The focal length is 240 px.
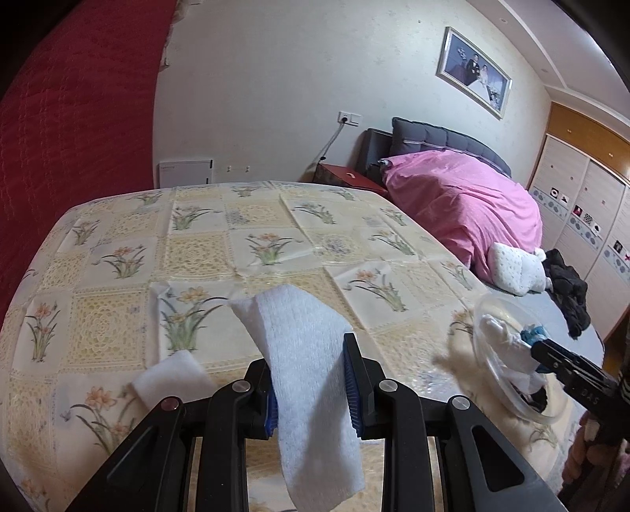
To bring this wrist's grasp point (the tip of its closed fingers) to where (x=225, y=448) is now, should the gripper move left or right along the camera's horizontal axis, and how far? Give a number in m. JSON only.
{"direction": "left", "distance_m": 0.022}

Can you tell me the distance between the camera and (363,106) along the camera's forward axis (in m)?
1.441

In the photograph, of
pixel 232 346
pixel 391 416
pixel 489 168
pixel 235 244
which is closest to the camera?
pixel 391 416

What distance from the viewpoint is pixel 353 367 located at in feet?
0.282

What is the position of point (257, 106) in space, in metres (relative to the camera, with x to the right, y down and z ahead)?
(-0.393, -1.131, 1.280)

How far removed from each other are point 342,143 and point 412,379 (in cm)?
177.7

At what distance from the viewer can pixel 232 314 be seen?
0.220 m

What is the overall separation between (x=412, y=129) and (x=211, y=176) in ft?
4.815

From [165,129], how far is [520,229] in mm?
2468

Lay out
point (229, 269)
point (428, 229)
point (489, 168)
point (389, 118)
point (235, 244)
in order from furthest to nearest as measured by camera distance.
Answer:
point (389, 118), point (489, 168), point (428, 229), point (235, 244), point (229, 269)

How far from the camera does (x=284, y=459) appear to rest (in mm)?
70

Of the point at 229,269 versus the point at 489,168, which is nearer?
the point at 229,269

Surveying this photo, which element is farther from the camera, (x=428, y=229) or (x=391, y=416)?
(x=428, y=229)

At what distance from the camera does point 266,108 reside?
131.0cm

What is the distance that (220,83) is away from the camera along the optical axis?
1.091 meters

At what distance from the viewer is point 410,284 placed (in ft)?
1.070

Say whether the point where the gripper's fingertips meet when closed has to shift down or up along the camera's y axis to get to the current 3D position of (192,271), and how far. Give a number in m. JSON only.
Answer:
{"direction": "up", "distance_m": 0.042}

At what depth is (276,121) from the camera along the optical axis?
138.4cm

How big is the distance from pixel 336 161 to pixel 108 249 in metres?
1.729

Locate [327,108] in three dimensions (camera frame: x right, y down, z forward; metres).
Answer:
(0.076, -1.190, 1.404)

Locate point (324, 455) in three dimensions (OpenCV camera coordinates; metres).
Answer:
(0.003, 0.064, 0.072)

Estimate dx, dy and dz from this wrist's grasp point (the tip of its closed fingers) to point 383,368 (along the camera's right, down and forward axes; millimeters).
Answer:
(63, 49, 81)

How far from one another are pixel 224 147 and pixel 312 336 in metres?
1.714

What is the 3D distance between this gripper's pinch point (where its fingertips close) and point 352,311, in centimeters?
13.7

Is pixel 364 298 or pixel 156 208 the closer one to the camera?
pixel 364 298

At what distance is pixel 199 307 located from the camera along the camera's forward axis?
21.6cm

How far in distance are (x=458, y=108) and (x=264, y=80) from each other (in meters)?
1.686
